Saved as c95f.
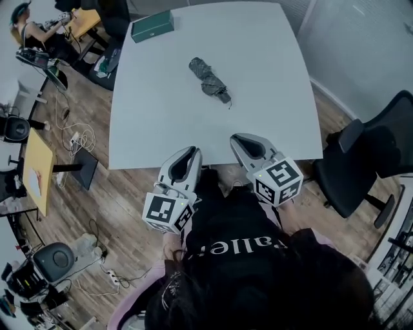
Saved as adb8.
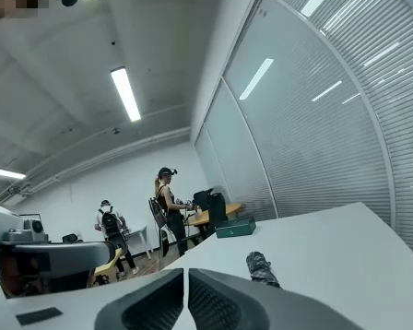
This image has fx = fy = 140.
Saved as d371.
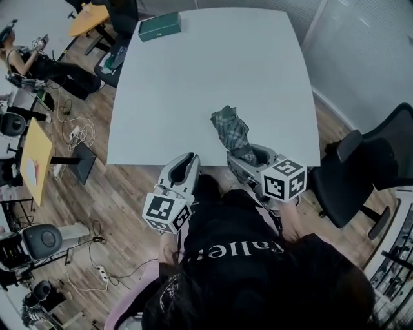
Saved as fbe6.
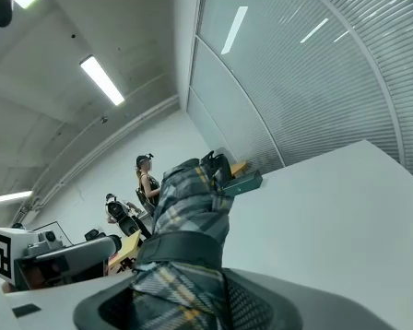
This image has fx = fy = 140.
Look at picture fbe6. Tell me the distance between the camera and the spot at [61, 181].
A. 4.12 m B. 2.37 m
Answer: B
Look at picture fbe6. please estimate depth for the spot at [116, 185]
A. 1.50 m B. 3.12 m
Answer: B
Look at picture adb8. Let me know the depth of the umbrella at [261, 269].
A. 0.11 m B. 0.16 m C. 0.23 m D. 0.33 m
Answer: D
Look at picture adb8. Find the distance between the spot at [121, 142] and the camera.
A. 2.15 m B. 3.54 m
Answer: B
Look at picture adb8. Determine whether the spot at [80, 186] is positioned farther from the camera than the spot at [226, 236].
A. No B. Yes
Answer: B
